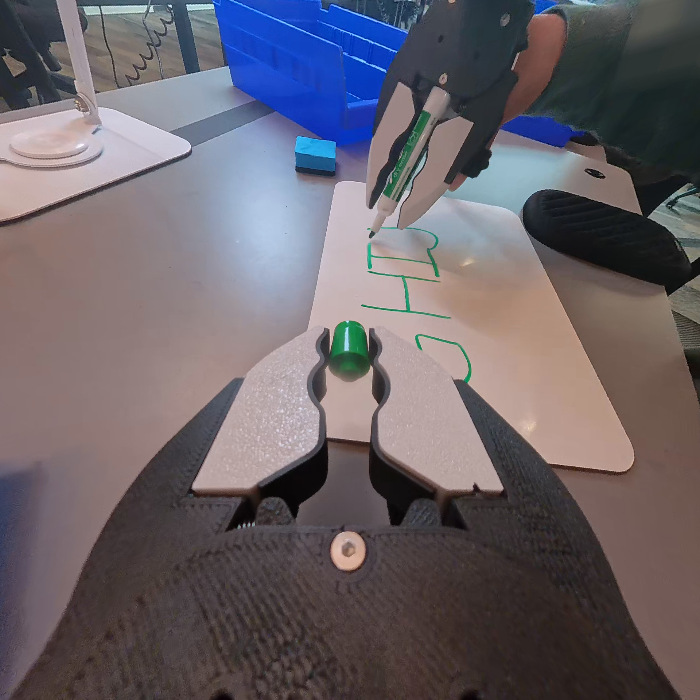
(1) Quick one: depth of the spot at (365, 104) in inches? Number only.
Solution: 15.2
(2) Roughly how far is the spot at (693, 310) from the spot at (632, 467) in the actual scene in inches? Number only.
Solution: 83.1
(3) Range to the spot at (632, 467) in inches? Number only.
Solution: 7.6
